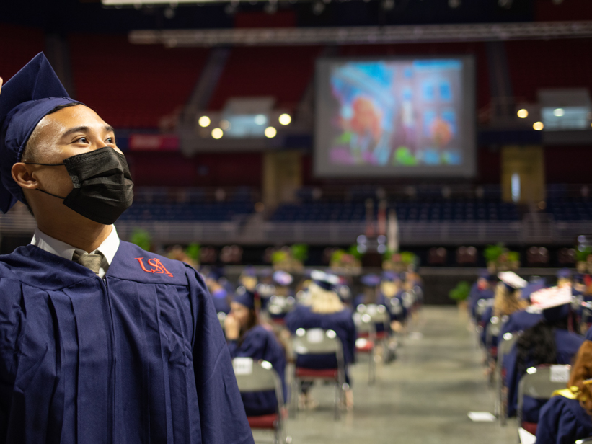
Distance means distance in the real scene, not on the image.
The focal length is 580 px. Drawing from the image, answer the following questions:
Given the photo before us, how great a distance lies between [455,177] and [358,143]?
3153 mm

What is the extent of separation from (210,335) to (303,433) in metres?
4.37

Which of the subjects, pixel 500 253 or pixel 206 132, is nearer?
pixel 500 253

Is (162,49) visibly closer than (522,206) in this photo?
No

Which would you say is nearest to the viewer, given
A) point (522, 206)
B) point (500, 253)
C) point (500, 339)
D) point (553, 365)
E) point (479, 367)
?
point (553, 365)

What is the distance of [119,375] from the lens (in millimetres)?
1161

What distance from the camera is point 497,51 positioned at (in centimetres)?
2373

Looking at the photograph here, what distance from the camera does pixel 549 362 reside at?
4.49 metres

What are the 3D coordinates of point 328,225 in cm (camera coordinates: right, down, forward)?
(109, 11, 1937)

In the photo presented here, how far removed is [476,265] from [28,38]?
14.2 m

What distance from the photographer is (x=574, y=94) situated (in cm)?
2132

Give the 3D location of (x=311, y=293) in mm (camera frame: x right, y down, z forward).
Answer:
(189, 847, 6857)

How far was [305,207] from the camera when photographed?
20982mm

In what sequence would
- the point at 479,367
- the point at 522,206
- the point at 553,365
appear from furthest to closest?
the point at 522,206 > the point at 479,367 > the point at 553,365

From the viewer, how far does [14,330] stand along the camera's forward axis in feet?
3.60

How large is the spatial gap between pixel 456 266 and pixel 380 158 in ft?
14.5

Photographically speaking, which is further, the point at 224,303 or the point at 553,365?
the point at 224,303

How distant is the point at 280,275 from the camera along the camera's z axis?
897 cm

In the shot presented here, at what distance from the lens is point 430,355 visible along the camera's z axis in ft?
31.6

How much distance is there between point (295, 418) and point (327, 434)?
671mm

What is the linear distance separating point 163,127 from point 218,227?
569cm

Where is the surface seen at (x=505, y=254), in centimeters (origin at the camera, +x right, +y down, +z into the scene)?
(559, 85, 1538)

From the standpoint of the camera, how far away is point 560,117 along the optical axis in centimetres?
2050
